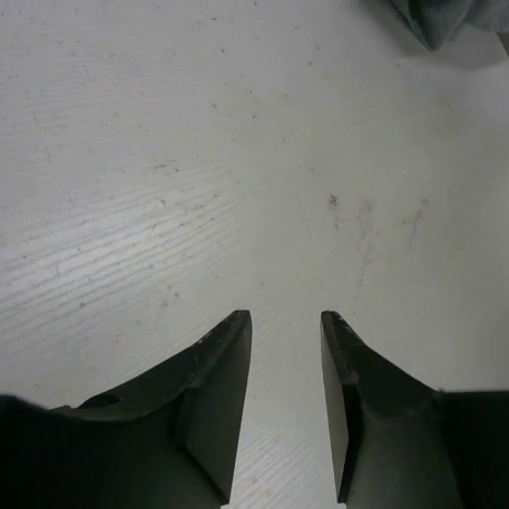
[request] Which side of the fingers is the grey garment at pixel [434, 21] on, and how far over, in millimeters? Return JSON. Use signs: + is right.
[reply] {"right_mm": 133}
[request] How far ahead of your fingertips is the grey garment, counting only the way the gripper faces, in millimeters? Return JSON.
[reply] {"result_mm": 352}
